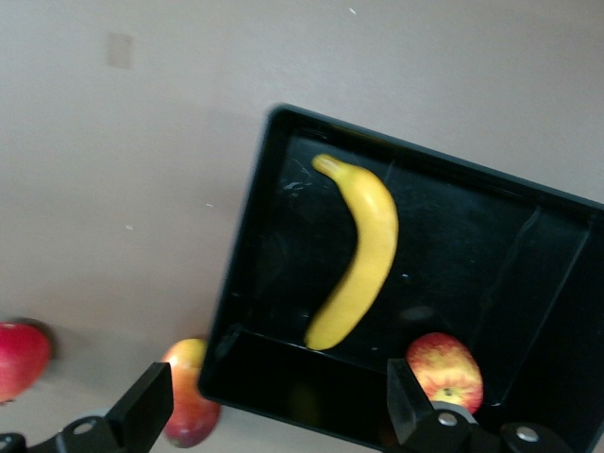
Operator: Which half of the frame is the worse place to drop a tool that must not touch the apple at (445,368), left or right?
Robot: Right
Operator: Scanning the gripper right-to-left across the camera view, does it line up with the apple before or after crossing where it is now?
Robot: Before
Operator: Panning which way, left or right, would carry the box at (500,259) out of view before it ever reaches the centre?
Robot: Left
